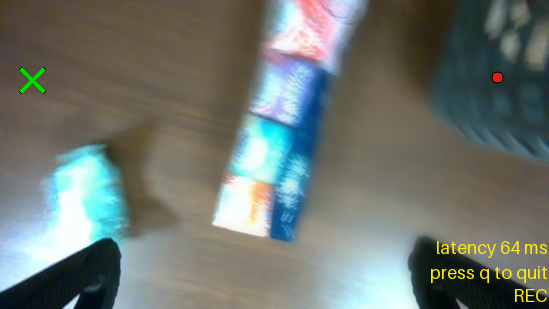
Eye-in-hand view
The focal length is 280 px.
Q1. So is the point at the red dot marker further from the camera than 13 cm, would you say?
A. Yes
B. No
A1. A

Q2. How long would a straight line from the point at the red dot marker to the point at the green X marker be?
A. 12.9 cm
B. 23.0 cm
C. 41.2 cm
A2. C

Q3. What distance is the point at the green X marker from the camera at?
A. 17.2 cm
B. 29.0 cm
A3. B

